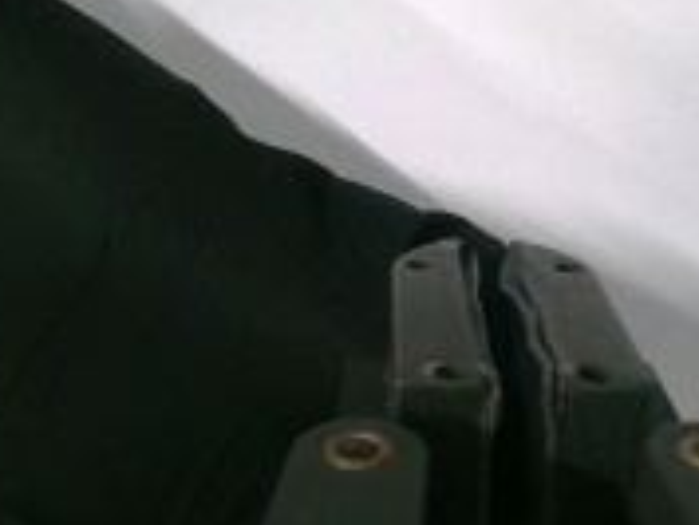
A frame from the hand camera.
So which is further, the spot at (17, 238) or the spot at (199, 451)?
The spot at (17, 238).
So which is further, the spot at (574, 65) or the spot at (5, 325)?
The spot at (5, 325).
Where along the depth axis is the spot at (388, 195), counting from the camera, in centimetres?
15.1 centimetres.
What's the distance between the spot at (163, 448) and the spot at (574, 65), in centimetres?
9.7 centimetres.
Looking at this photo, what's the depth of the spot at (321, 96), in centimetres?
17.1 centimetres.
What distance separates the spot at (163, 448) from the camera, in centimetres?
15.2 centimetres.
